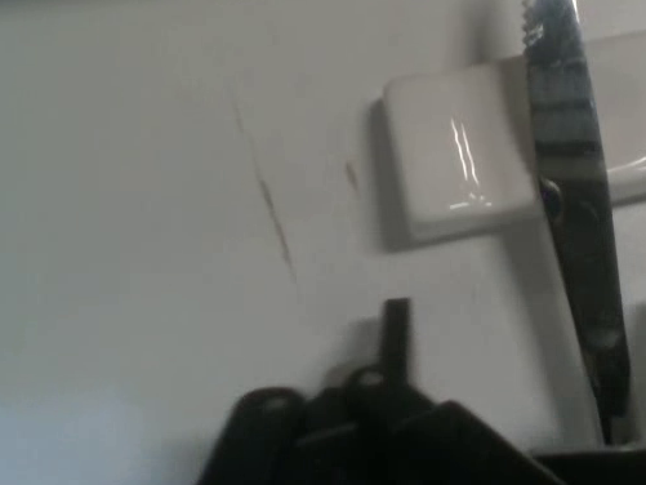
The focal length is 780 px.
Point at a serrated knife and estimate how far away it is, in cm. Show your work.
Location: (570, 191)
Opposite edges: (538, 171), (603, 161)
Size in pixels = √((603 − 538)² + (171 − 161)²) = 66 px
True size ≈ 1.6 cm
Depth = focal length × true size / size in pixels = 780 × 1.6 / 66 = 18.9 cm
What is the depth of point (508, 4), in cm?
22.8
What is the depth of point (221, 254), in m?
0.213
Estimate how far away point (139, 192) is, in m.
0.215
